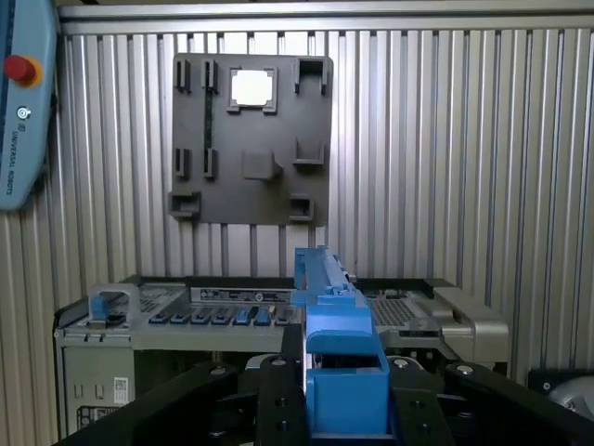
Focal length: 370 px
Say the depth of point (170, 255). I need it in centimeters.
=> 49.5 cm
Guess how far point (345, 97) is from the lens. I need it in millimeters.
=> 477 mm
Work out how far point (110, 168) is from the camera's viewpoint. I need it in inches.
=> 19.2 in
